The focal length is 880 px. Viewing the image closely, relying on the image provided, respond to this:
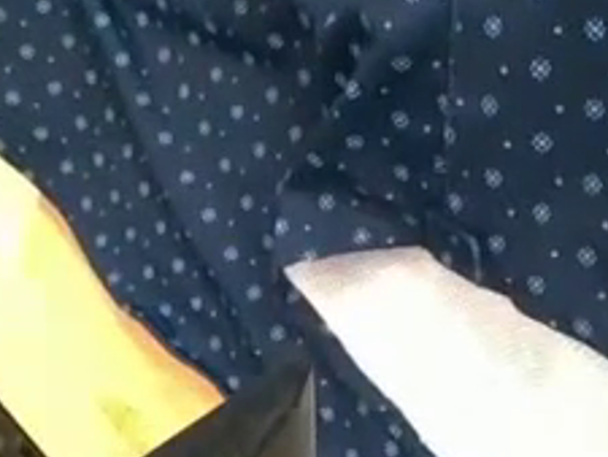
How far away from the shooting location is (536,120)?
21.4 cm

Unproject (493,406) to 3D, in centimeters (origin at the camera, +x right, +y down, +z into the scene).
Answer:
(5.5, 5.1, 24.6)

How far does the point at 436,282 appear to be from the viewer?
0.834 ft

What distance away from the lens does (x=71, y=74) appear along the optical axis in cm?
33.5

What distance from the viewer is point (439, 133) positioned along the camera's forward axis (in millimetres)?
234

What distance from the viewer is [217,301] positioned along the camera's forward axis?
304 mm

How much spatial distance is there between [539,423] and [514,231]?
56mm

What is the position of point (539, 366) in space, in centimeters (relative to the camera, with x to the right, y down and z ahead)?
(6.6, 3.8, 23.8)

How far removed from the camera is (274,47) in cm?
28.1

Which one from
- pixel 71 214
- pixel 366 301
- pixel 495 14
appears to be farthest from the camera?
pixel 71 214

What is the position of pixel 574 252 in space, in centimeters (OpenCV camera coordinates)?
(6.9, 0.6, 21.8)

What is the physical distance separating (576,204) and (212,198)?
0.130m

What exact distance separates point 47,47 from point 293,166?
116mm

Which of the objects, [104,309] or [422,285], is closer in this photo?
[422,285]

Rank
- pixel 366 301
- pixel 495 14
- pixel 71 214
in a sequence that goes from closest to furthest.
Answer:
1. pixel 495 14
2. pixel 366 301
3. pixel 71 214

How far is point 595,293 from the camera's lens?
0.217 meters

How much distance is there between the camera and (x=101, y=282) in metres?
0.335

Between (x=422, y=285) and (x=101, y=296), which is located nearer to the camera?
(x=422, y=285)

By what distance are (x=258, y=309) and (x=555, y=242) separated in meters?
0.109

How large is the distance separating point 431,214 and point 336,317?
51mm

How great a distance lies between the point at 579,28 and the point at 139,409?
8.46 inches

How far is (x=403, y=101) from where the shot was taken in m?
0.234

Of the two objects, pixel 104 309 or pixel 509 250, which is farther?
pixel 104 309
